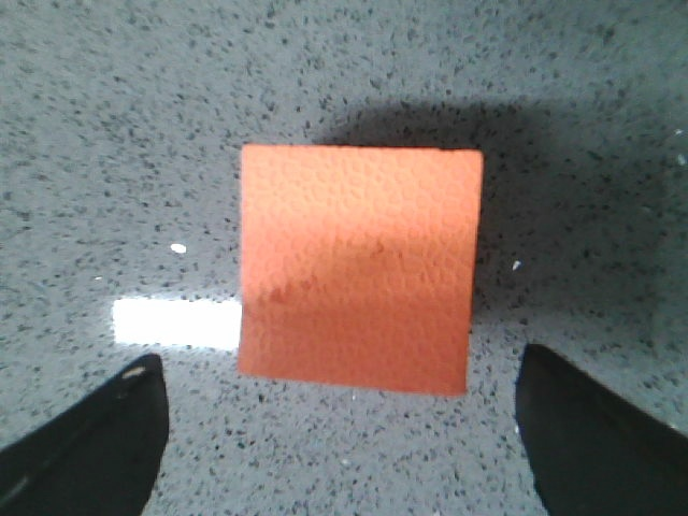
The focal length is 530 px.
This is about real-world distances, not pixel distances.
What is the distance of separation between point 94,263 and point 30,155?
50 millimetres

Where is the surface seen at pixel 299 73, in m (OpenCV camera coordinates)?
(-0.015, -0.062, 0.193)

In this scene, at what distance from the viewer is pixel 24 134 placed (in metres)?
0.212

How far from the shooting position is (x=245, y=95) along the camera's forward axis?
19.7 centimetres

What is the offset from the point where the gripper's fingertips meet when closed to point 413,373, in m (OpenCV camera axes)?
(0.015, 0.000, 0.016)

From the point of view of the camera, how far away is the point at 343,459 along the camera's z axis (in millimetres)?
202

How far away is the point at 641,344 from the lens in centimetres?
18.2

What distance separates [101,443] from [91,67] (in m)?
0.167

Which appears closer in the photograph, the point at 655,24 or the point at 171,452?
the point at 655,24

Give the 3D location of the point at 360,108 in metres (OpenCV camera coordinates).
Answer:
(0.007, -0.049, 0.190)

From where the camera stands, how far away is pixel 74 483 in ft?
0.254

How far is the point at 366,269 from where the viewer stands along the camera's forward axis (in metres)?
0.133

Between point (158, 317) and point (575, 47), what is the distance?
0.590 feet

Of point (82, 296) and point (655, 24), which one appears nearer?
point (655, 24)

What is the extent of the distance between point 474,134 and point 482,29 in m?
0.035

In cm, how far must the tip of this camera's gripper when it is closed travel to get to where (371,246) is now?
3.6

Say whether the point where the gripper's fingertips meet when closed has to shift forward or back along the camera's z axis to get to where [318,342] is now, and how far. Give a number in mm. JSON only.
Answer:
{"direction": "forward", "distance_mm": 19}

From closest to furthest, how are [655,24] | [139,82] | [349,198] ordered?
[349,198]
[655,24]
[139,82]

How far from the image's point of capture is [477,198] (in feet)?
0.421

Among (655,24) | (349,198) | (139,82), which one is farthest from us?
(139,82)

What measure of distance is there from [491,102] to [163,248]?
13.3cm

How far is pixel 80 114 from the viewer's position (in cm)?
20.8

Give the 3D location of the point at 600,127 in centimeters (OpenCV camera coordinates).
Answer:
(8.7, -3.9, 17.8)

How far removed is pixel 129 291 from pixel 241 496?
0.092m

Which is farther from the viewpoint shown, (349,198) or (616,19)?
(616,19)

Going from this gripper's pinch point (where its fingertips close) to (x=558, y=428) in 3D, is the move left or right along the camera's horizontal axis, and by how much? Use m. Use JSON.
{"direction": "right", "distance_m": 0.037}

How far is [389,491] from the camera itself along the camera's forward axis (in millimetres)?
200
